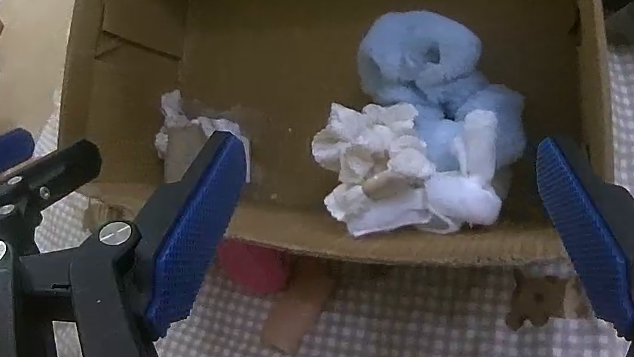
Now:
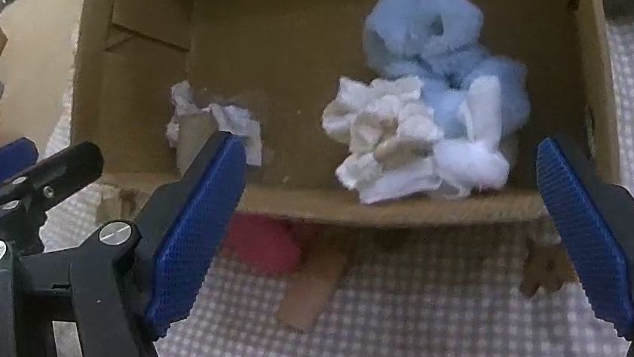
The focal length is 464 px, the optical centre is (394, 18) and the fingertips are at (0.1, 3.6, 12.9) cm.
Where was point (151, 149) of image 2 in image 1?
[140, 159]
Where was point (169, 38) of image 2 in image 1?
[161, 46]
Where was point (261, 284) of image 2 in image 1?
[246, 302]
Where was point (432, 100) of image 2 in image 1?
[425, 129]
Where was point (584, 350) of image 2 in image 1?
out of view
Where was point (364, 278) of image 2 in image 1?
[350, 302]
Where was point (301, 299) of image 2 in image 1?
[286, 320]
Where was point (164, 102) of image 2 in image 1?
[155, 110]
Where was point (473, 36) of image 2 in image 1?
[471, 65]
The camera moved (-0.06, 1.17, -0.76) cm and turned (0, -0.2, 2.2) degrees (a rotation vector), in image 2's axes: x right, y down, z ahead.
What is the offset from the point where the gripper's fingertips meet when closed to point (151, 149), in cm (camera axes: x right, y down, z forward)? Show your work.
Same point in image 1: (140, 159)
Lens distortion: too large to triangulate
Depth by eye ≈ 27.8 cm
Right of the camera ≈ -16.6 cm
Down from the camera ≈ 9.0 cm
Offset = (right, down, depth) - fingertips = (-16.6, 9.0, 27.8) - (0.1, 3.6, 12.9) = (-16.7, 5.4, 14.9) cm
Between the fingers? no
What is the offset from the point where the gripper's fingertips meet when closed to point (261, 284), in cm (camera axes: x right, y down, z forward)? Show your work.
Same point in image 1: (246, 302)
Lens distortion: too large to triangulate
Depth by eye ≈ 22.6 cm
Right of the camera ≈ -7.6 cm
Down from the camera ≈ 15.2 cm
Offset = (right, down, depth) - fingertips = (-7.6, 15.2, 22.6) - (0.1, 3.6, 12.9) = (-7.7, 11.6, 9.7) cm
Between the fingers? no
